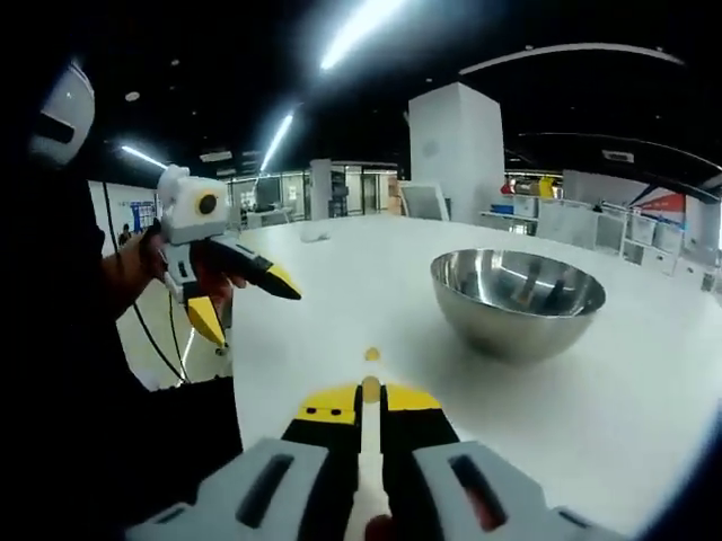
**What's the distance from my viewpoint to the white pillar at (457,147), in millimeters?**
2662 millimeters

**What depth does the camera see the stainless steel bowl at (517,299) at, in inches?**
9.8 inches

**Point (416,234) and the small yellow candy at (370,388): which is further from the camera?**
Point (416,234)

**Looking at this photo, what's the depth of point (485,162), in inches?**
110.4 inches

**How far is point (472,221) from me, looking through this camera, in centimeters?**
285.6 centimeters

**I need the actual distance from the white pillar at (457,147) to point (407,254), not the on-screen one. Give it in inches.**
107.8 inches

